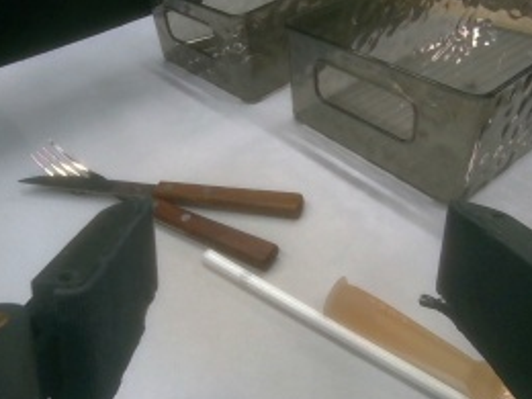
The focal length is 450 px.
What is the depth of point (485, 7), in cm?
43.9
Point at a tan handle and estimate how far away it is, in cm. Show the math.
Location: (408, 340)
Edge pixels: (407, 359), (426, 327)
Apparent size = sqrt((426 - 407)^2 + (359 - 327)^2) = 37 px
Actual size: about 1.7 cm
Distance from the camera = focal length * actual size / apparent size = 450 * 1.7 / 37 = 20.7 cm
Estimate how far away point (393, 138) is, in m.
0.27
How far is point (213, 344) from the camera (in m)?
0.22
